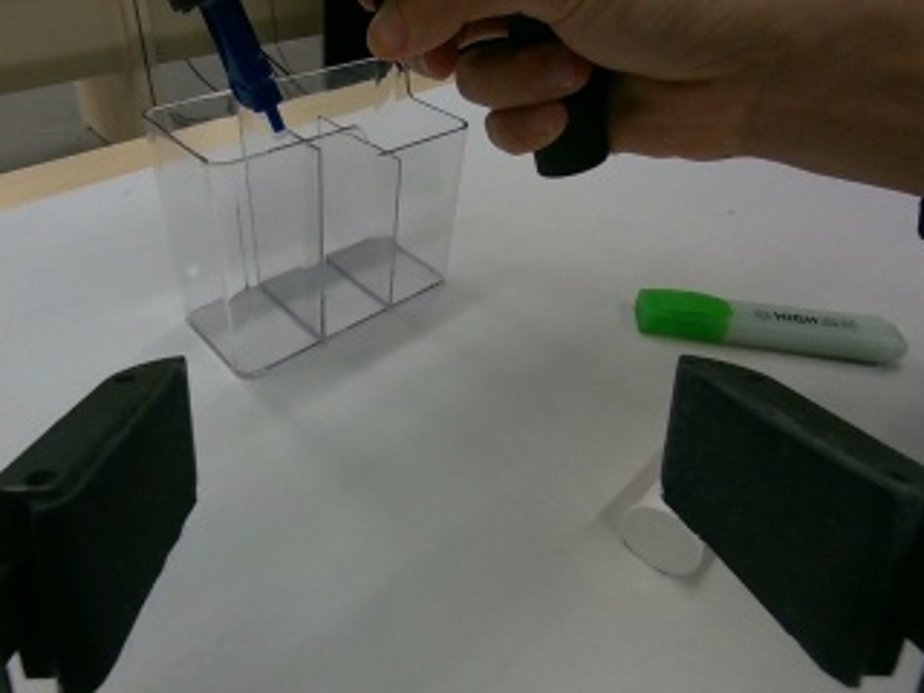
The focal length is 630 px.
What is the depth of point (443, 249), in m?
0.32
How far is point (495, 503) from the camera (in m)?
0.23
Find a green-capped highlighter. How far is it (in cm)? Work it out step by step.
Location: (769, 324)
Opposite edges: (637, 308), (903, 345)
Size in the image = √((903 - 637)² + (345 - 308)²) = 269 px
Actual size ≈ 12.1 cm
Depth = focal length × actual size / size in the image = 630 × 12.1 / 269 = 28.3 cm
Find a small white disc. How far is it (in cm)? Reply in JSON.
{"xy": [662, 538], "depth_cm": 20.5}
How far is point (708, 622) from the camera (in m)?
0.20
